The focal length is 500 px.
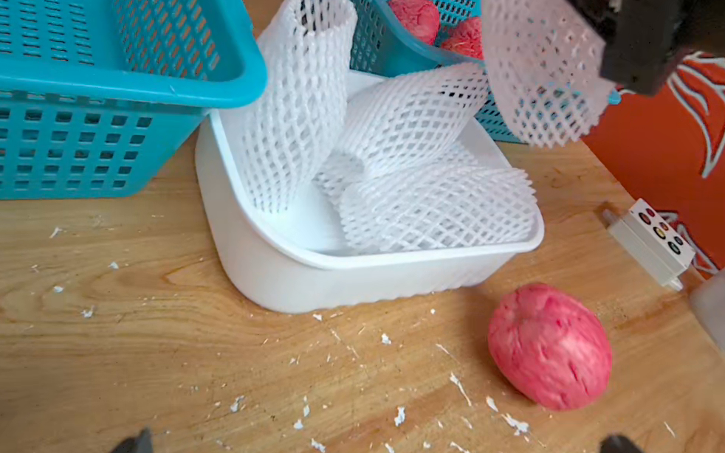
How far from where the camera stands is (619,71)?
0.828 feet

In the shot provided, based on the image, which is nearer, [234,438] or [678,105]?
[234,438]

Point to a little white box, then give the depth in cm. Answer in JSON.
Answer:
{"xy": [651, 239], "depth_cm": 54.3}

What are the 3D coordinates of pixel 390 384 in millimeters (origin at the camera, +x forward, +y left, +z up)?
(299, -17, -85)

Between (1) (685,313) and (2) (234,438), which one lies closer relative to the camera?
(2) (234,438)

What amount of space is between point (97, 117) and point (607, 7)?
0.855 feet

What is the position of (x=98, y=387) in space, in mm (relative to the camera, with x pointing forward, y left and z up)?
(226, 114, -64)

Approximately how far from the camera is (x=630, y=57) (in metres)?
0.243

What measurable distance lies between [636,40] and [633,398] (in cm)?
27.9

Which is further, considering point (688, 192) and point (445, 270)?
point (688, 192)

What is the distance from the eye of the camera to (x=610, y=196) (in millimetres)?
640

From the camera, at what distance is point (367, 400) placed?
0.932 ft

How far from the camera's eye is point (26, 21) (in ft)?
1.093

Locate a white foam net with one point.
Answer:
[534,58]

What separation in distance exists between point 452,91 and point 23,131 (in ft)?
0.836

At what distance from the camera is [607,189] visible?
25.65 inches

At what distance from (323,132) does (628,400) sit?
313 mm

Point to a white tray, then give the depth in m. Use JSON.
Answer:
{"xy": [352, 279], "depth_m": 0.274}

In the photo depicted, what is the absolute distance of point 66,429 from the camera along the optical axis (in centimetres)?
21.1

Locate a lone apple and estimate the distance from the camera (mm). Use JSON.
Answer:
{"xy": [551, 346], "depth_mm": 299}

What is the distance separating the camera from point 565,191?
0.584 metres
